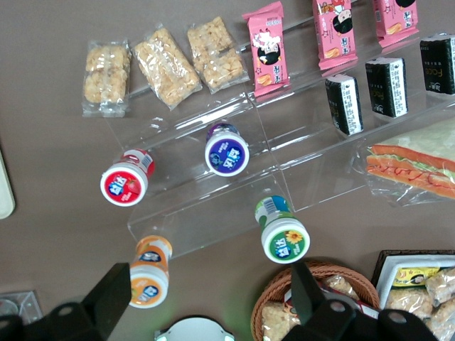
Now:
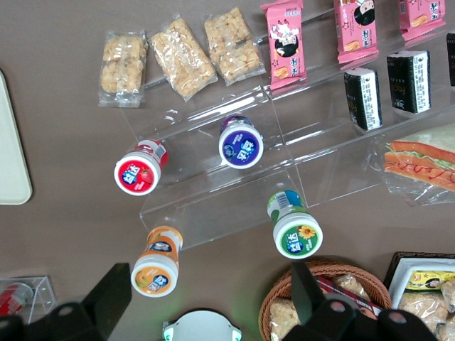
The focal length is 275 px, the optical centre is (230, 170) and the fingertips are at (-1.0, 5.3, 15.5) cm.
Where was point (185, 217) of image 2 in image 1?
[173, 225]
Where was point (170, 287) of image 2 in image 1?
[160, 297]
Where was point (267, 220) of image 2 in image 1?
[255, 225]
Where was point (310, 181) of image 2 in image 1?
[296, 185]
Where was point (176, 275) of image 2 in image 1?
[166, 284]
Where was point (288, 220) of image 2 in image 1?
[275, 226]
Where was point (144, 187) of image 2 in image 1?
[131, 197]
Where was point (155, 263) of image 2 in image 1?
[144, 274]
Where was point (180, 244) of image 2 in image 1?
[169, 252]
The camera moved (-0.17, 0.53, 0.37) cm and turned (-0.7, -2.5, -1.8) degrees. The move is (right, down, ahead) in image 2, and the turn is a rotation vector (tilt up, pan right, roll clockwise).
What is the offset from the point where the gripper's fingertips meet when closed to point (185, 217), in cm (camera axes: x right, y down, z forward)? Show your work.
In image 1: (173, 225)
Lens distortion: small
Without the rotation = (173, 225) rotated by (0.7, 2.5, 1.8) degrees = (184, 219)
Disparity in y = 219 - 217 = 2 px, too small to triangulate
Estimated depth ≈ 39.7 cm
Right of the camera = (x - centre x) · depth / focal length = (185 - 230) · 39.7 / 275 = -6.5 cm
Down from the camera = (y - centre y) · depth / focal length = (217 - 170) · 39.7 / 275 = 6.8 cm
Offset = (right, down, depth) - fingertips = (-6.5, 6.8, 39.7) - (-1.0, 5.3, 15.5) = (-5.5, 1.5, 24.2) cm
Between the fingers? no
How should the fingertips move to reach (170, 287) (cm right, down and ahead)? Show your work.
In image 1: (160, 297)
Lens distortion: small
Without the rotation = (160, 297) rotated by (0.7, 2.5, 1.8) degrees = (169, 290)
Disparity in y = 290 - 287 = 3 px, too small to triangulate
Estimated depth ≈ 33.4 cm
Right of the camera = (x - centre x) · depth / focal length = (170 - 230) · 33.4 / 275 = -7.3 cm
Down from the camera = (y - centre y) · depth / focal length = (287 - 170) · 33.4 / 275 = 14.2 cm
Offset = (right, down, depth) - fingertips = (-7.3, 14.2, 33.4) - (-1.0, 5.3, 15.5) = (-6.3, 8.9, 17.9) cm
Between the fingers? no
